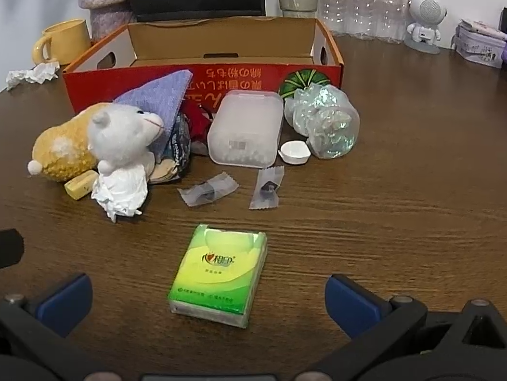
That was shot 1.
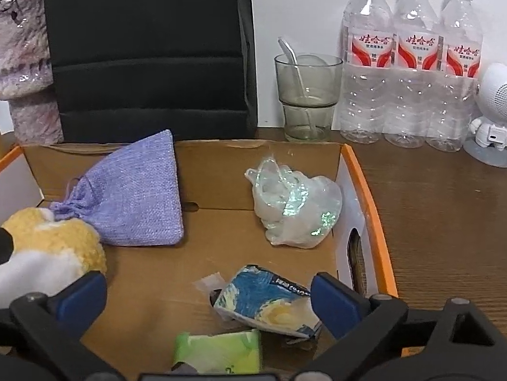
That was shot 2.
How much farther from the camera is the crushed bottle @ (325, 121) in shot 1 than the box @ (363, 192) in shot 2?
0.092 m.
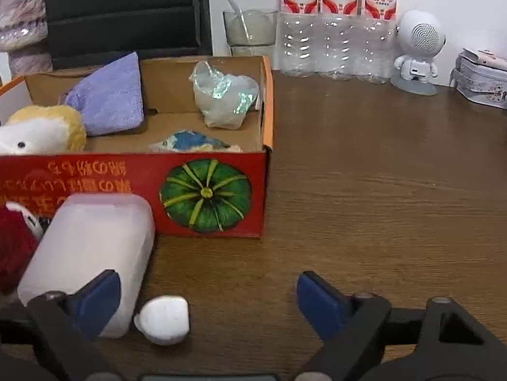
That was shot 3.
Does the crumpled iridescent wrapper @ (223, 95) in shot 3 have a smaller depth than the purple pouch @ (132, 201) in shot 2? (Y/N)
N.
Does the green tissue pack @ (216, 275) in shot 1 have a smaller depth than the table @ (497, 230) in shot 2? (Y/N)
Y.
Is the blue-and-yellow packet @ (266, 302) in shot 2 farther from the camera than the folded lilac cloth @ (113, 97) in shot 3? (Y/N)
N.
